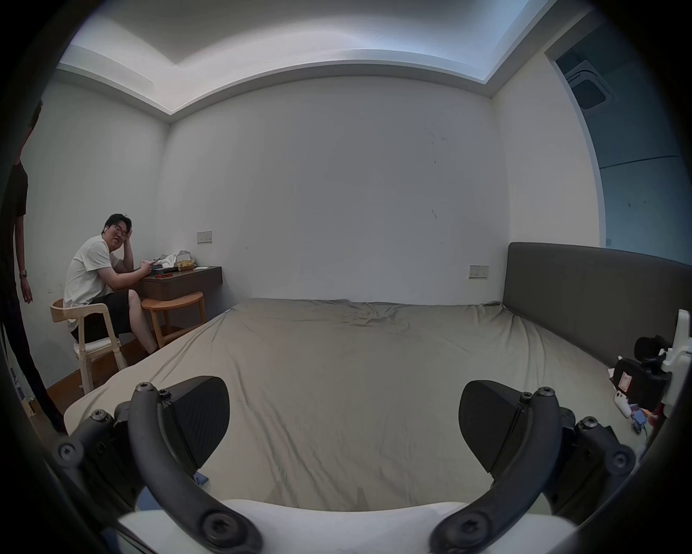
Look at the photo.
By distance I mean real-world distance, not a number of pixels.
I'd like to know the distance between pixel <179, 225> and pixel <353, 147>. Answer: About 1.65 m.
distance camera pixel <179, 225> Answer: Depth: 1.44 m.
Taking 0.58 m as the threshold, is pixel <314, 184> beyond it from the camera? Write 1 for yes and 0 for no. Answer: 1
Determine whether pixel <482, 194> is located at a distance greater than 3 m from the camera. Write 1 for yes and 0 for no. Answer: 0
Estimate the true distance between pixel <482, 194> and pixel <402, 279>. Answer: 0.91 m or so.
